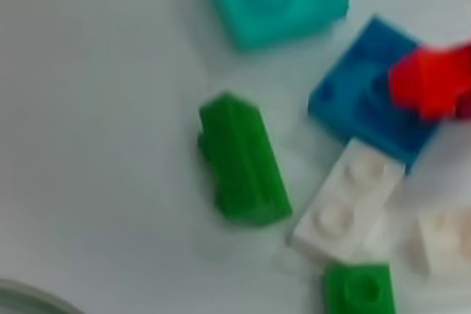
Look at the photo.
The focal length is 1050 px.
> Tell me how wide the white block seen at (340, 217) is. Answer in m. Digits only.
0.016
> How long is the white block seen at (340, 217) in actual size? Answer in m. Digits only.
0.031
